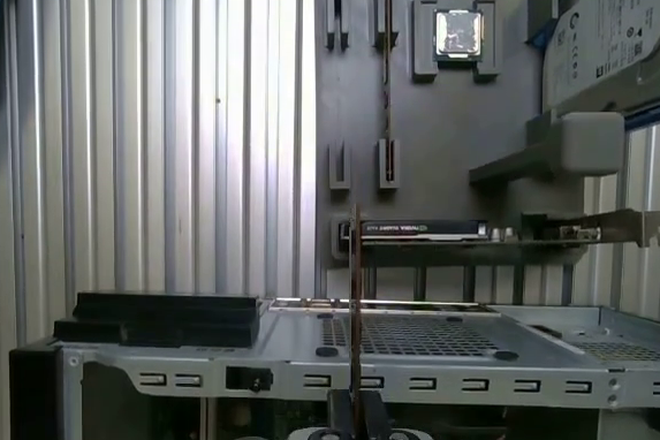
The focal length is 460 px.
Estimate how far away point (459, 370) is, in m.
0.189
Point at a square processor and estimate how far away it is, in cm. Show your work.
Position in the image: (457, 39)
Endpoints: (457, 60), (459, 11)
Size in pixels = √((459 − 457)² + (60 − 11)²) = 49 px
Physical size ≈ 3.5 cm
Depth = focal length × physical size / size in pixels = 460 × 3.5 / 49 = 32.9 cm
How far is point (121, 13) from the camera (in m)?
0.341
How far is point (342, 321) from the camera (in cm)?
27.3
